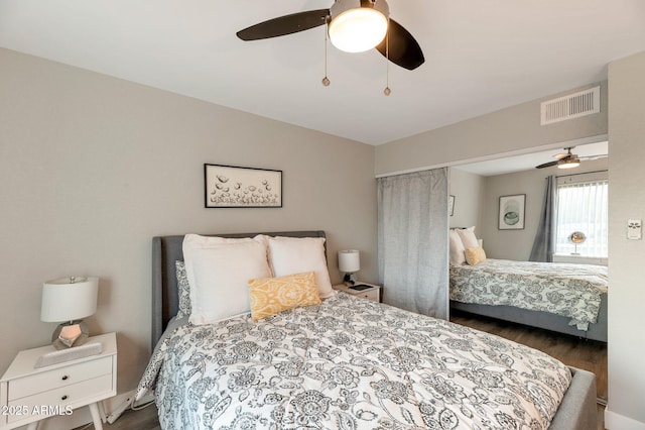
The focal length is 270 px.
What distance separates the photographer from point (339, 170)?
334 cm

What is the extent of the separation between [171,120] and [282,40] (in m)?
1.19

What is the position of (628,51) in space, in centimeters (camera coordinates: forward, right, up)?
(169, 194, 103)

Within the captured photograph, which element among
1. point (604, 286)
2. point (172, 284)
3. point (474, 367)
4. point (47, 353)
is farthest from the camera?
point (604, 286)

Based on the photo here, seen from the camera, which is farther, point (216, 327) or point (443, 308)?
point (443, 308)

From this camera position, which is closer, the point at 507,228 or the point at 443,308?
the point at 443,308

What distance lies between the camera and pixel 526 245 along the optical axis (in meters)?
3.59

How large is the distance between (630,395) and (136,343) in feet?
11.2

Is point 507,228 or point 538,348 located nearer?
point 538,348

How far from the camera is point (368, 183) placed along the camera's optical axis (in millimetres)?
3682

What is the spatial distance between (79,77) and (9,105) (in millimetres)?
421

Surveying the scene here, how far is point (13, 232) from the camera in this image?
1.63m

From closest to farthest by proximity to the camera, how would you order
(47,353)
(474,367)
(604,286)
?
(474,367) → (47,353) → (604,286)

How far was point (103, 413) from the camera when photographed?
180 centimetres

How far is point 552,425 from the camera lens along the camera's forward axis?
1.08 m

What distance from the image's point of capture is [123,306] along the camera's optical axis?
1961 millimetres

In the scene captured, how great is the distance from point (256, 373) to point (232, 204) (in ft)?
5.29

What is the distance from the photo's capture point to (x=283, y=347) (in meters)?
1.44

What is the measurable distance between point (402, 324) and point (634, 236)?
5.13 ft

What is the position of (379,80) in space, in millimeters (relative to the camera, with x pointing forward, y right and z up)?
(2010, 429, 1014)

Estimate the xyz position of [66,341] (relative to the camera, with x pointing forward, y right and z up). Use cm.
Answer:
(163, -157, -77)

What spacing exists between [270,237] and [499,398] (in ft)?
6.14

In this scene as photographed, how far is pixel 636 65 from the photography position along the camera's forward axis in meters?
1.70
